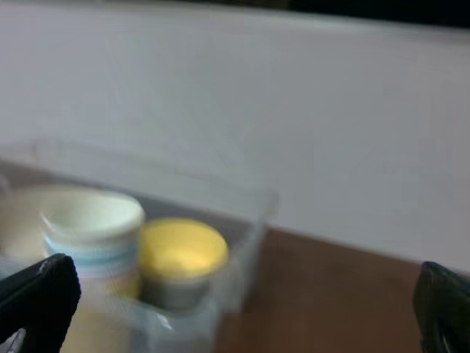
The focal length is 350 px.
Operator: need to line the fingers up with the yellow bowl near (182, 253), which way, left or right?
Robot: left
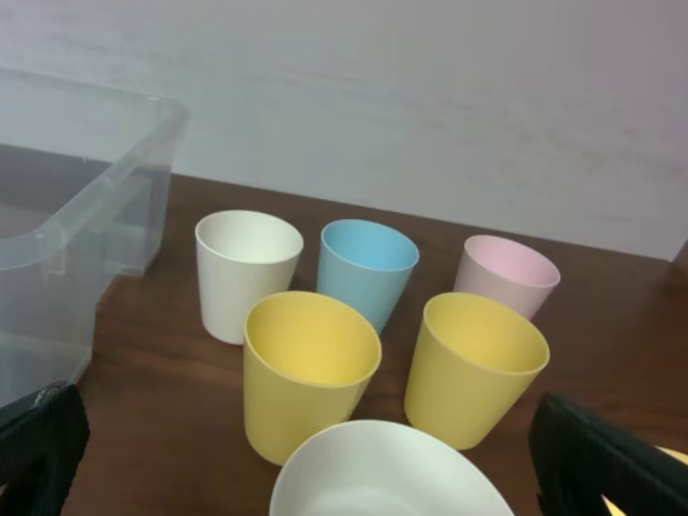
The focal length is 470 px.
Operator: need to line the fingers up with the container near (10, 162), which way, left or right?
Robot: left
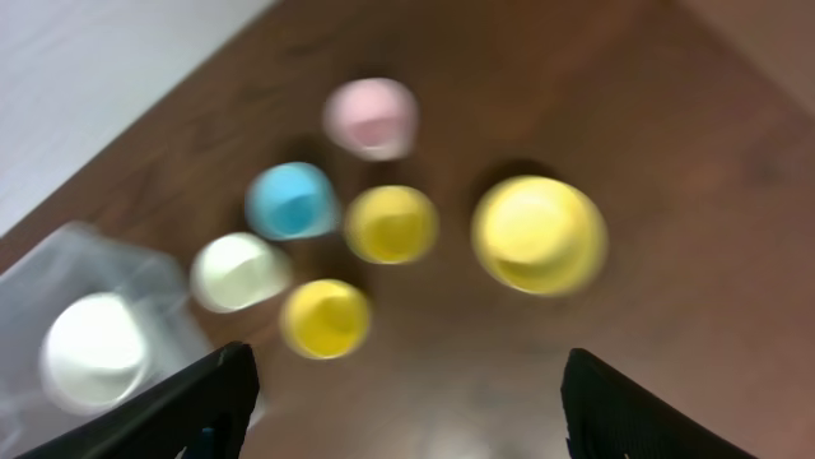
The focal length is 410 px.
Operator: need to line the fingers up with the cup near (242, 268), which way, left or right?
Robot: left
